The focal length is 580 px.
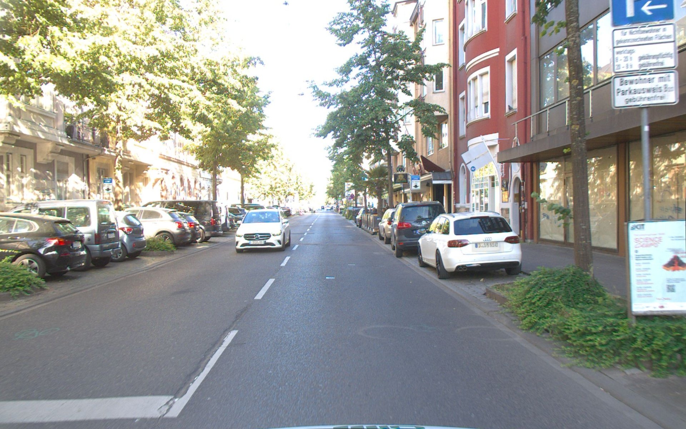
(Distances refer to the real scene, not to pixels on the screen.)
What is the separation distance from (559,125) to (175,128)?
14.4 m

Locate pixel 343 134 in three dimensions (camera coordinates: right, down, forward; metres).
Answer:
(-0.25, -3.73, 29.68)

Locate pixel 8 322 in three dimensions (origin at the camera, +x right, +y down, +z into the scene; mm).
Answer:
(-5049, 1568, 8550)

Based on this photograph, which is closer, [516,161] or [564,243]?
[564,243]

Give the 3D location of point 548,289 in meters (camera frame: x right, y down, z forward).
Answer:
(2.63, 0.99, 7.61)

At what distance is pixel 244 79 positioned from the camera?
2174 cm

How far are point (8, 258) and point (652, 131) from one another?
1395 centimetres

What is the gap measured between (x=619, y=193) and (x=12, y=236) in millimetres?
14399

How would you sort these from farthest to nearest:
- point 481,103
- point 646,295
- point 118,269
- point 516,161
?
point 481,103, point 516,161, point 118,269, point 646,295

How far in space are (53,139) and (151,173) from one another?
1629cm

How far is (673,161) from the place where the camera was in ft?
41.3

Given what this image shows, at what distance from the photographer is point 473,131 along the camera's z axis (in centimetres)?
2667

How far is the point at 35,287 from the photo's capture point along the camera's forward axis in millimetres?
11005

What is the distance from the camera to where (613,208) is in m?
15.3

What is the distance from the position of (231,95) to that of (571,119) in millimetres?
16352

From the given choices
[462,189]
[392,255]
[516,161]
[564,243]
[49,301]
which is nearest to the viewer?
[49,301]

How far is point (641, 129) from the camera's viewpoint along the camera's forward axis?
12460 millimetres

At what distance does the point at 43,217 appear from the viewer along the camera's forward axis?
12848 millimetres

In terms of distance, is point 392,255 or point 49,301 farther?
point 392,255

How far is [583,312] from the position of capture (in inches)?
253

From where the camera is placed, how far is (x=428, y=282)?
39.3 ft

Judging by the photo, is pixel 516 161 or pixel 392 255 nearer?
pixel 392 255

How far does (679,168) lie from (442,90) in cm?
2280
